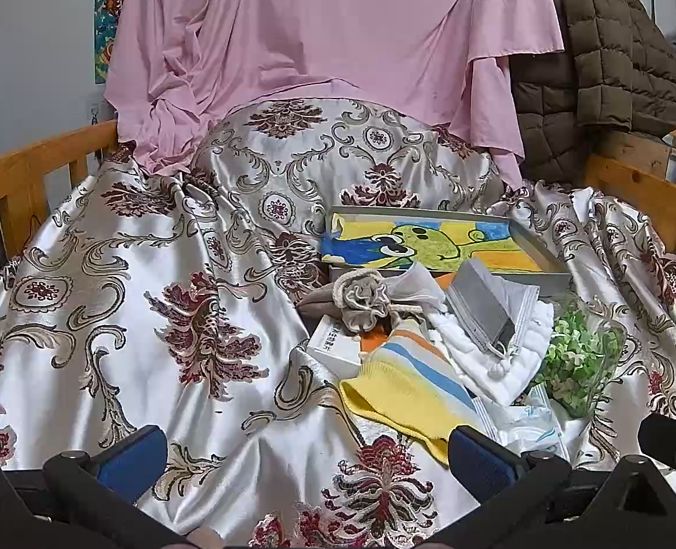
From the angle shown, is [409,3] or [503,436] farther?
[409,3]

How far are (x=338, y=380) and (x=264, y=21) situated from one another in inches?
45.14

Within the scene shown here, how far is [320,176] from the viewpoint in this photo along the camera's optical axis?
0.794 m

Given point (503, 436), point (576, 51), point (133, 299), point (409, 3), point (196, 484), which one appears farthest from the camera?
point (409, 3)

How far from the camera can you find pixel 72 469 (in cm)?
7.5

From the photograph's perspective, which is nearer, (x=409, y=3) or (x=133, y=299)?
(x=133, y=299)

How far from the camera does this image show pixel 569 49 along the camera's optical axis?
2.778 feet

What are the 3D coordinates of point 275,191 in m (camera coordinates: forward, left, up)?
(0.750, 0.107, 0.146)

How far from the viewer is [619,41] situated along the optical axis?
0.733 metres

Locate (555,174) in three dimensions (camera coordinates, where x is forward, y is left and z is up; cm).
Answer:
(94.4, -52.4, 25.2)

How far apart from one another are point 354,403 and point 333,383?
2.1 centimetres

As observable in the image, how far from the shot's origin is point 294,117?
2.906 feet

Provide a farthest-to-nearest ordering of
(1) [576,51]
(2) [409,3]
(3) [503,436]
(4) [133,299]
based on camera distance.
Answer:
(2) [409,3] > (1) [576,51] > (4) [133,299] > (3) [503,436]

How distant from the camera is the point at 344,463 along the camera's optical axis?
0.795ft

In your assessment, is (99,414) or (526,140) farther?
(526,140)

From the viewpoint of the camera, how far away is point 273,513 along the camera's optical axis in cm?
22.0

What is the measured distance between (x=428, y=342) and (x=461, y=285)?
0.081 metres

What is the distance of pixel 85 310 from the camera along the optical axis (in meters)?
0.327

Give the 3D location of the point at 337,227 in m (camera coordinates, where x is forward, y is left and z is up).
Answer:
(0.687, 0.000, 0.075)

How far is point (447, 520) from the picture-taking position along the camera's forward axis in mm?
246

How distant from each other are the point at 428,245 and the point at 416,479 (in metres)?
0.508

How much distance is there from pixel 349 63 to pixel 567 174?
0.651 metres

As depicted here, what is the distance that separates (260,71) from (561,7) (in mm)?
836
